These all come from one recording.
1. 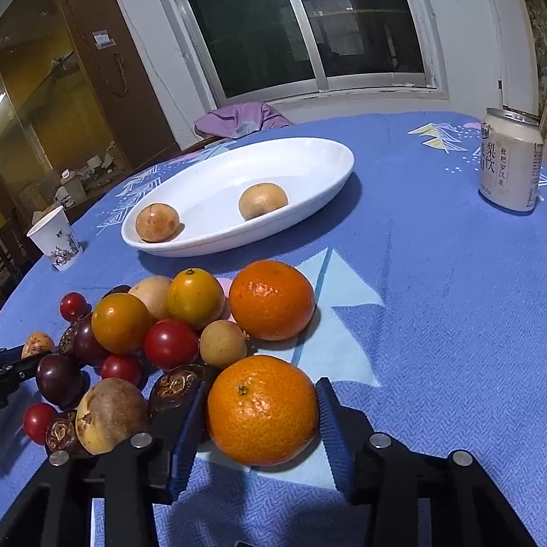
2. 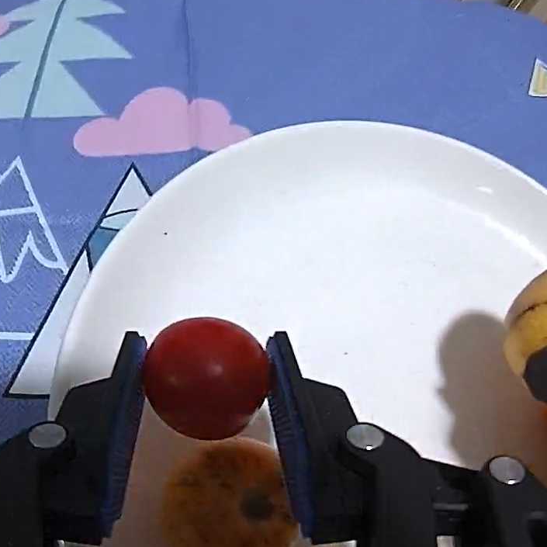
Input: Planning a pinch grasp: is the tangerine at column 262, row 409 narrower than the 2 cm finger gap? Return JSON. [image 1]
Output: {"result": false}
